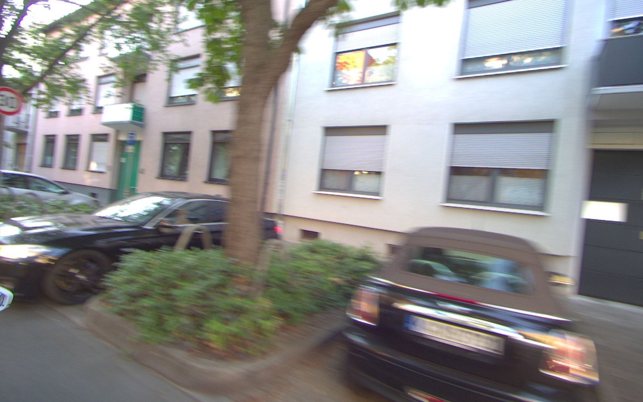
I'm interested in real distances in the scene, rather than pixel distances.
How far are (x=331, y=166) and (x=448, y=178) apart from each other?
3.36 meters

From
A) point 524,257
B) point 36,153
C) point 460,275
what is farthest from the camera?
point 36,153

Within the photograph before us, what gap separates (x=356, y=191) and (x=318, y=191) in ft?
4.12

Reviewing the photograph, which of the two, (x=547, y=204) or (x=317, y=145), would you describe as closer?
(x=547, y=204)

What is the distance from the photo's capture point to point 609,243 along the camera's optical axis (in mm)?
6914

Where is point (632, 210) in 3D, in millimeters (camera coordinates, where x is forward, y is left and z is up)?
(6751, -6325, -19)

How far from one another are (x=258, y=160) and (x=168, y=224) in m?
2.14

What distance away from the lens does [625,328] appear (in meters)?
5.12

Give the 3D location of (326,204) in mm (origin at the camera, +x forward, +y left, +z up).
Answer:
(9749, -107, 162)

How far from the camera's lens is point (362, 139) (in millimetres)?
9356

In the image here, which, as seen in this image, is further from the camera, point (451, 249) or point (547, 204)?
point (547, 204)

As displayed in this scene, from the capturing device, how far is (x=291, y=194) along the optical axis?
1044 cm

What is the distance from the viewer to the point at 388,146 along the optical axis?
8.81m

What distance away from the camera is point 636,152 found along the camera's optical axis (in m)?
6.76

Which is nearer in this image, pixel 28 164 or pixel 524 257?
pixel 524 257

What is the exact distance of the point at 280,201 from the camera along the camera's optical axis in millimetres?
10378

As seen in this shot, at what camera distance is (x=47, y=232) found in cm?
405

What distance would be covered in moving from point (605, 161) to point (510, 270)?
6477 millimetres

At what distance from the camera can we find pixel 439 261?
10.3ft

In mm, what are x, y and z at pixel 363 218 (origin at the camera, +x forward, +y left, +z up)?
(9098, -1110, -219)

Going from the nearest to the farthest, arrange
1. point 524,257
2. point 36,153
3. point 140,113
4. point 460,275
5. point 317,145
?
1. point 524,257
2. point 460,275
3. point 317,145
4. point 140,113
5. point 36,153

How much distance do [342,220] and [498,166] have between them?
414 cm

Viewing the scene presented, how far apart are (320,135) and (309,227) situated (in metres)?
2.71
